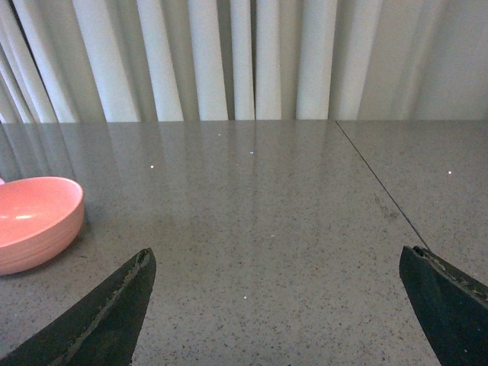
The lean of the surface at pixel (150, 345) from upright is 90°.
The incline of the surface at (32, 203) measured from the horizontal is 67°.
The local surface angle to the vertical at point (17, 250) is 16°.
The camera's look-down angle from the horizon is 30°.
